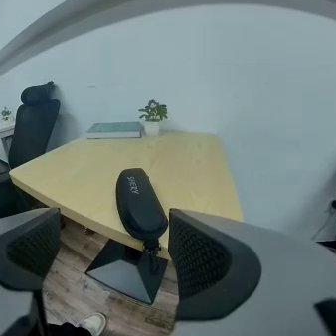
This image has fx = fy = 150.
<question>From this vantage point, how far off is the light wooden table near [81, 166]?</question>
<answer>39.5 cm.</answer>
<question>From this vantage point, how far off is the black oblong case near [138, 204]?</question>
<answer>23.0 cm.</answer>
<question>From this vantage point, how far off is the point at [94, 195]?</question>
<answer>30.3 cm.</answer>
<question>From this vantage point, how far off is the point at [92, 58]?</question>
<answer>63.0 cm.</answer>
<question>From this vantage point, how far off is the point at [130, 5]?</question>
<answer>47.3 cm.</answer>
